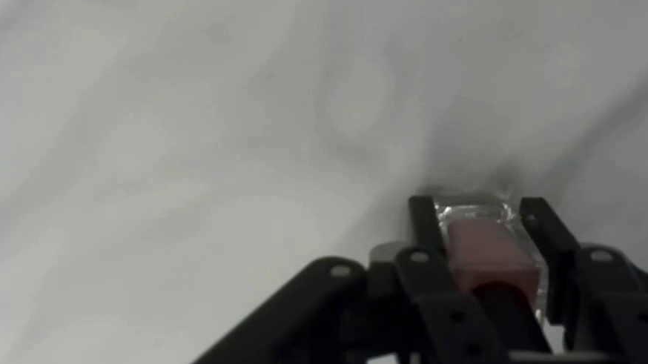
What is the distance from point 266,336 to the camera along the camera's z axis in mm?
101

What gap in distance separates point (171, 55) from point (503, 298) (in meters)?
0.126

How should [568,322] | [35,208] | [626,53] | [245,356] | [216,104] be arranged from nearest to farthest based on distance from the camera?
[245,356], [568,322], [626,53], [216,104], [35,208]

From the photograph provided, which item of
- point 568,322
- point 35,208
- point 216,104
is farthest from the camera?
point 35,208

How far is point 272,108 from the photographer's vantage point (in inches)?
7.08

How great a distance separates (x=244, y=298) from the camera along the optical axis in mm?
208

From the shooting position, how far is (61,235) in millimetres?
210

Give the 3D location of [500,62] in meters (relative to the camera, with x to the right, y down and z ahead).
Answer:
(0.055, -0.037, 0.162)

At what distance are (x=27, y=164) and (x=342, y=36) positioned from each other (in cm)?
12.0

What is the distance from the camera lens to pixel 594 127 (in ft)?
0.538

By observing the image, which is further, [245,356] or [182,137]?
[182,137]

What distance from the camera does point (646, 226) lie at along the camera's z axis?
173 mm

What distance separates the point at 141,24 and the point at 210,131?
1.56 inches

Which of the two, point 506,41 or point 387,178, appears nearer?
point 506,41

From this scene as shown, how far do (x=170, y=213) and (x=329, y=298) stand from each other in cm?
10.5

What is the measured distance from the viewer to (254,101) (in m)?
0.180

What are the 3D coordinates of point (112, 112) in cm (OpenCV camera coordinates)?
(-7.0, -2.4, 19.0)

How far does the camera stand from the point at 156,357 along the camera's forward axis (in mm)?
223

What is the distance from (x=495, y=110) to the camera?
0.550ft

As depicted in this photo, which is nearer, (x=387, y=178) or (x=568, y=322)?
(x=568, y=322)

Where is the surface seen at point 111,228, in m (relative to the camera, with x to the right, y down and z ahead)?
(-0.076, 0.017, 0.206)

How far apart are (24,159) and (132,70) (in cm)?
5.4

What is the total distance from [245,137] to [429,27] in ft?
0.231
